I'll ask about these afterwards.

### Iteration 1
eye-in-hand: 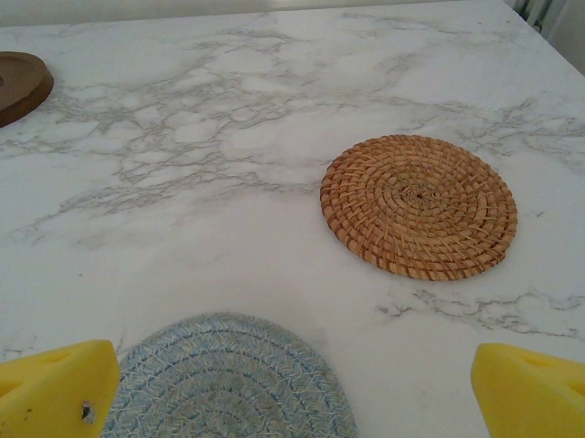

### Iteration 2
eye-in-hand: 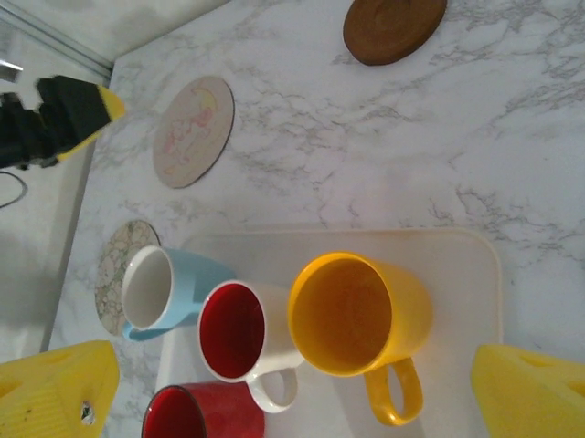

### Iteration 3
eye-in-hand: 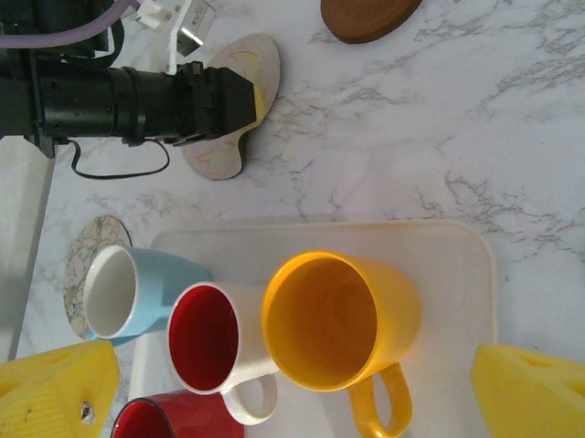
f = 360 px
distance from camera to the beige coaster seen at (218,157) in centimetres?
Around 42.6 centimeters
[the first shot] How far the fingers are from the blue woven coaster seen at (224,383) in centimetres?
Around 6.9 centimeters
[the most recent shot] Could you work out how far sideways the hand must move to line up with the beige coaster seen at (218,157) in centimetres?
Left by 9.2 centimeters
